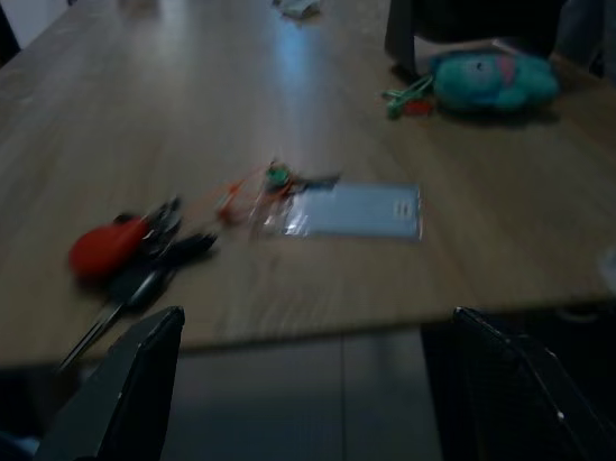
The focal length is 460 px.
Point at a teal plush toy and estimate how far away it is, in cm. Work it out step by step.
Pixel: (471, 81)
Endpoints: (495, 53), (495, 110)
Size in the image = 110 - 53 = 57 px
True size ≈ 5.1 cm
Depth = focal length * true size / size in the image = 460 * 5.1 / 57 = 41.2 cm
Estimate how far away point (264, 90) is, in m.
0.504
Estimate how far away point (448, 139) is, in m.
0.398
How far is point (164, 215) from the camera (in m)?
0.327
